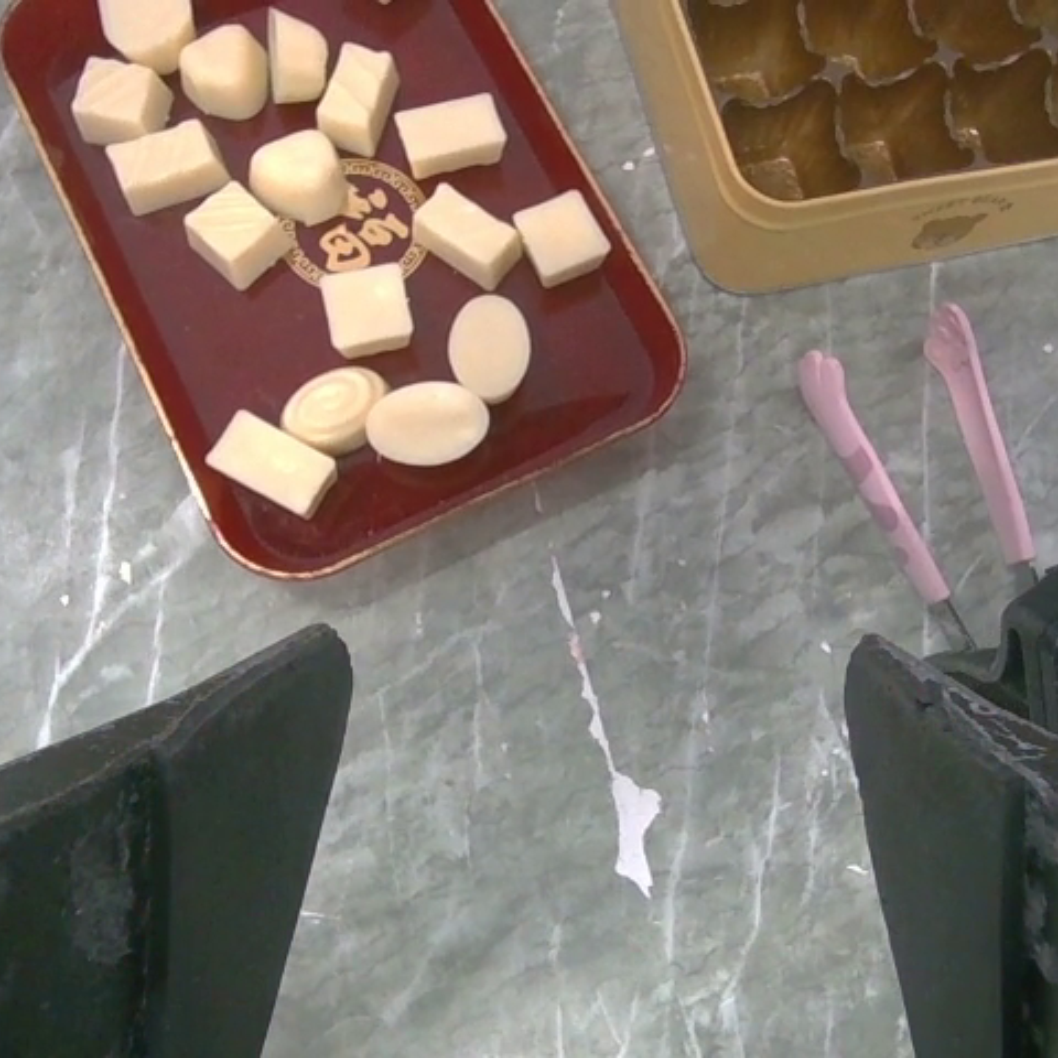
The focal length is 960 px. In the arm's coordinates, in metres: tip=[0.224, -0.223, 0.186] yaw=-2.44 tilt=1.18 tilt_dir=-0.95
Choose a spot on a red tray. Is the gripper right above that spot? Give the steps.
Red tray: at (228, 347)
Going straight down, the gripper lands at: (512, 730)
Error right in the picture ≈ -0.104 m
Error up in the picture ≈ 0.127 m
Picture right, in the arm's axes = (cos(yaw), sin(yaw)) = (cos(-2.44), sin(-2.44)) = (-0.764, -0.645)
Picture up, in the arm's axes = (-sin(yaw), cos(yaw)) = (0.645, -0.764)
Move = error right · picture right + error up · picture up = -0.104 · (-0.764, -0.645) + 0.127 · (0.645, -0.764) = (0.161, -0.030) m
Goal = tip + move = (0.224, -0.223) + (0.161, -0.030) = (0.385, -0.253) m
Distance to move = √(0.161² + (-0.030)²) = 0.164 m
Lined up (within 0.02 m)? 0.164 ≥ 0.02, so no
